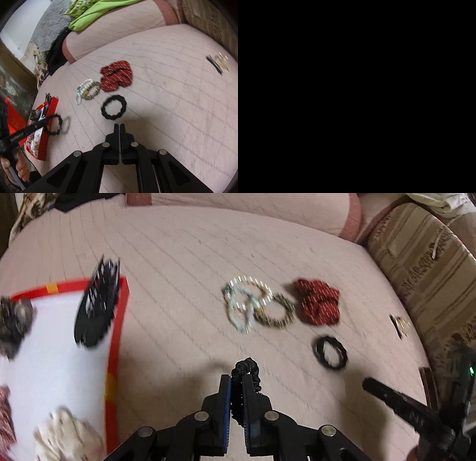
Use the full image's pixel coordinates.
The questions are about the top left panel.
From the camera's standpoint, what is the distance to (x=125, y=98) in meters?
0.184

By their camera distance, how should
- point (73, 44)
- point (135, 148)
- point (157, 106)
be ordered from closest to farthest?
point (135, 148), point (157, 106), point (73, 44)

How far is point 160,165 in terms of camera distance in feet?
0.172

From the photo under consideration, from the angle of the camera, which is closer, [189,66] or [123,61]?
[189,66]

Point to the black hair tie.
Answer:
(113, 107)

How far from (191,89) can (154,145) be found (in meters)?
0.115

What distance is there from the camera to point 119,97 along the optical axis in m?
0.193

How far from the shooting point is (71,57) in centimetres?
53.2

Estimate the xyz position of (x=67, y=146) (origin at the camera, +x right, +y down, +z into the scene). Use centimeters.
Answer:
(-12.3, 10.9, 18.5)

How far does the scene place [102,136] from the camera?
0.161 meters

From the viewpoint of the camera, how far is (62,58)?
0.591m

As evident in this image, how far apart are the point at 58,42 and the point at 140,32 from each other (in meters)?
0.619

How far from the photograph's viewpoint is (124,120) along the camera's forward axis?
0.526 feet

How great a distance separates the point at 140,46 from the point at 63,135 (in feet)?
1.197

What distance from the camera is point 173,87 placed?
0.144 metres

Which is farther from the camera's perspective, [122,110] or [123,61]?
[123,61]

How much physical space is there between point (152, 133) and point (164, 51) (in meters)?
0.215

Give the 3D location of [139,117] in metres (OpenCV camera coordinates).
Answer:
(0.037, 0.025, 0.150)
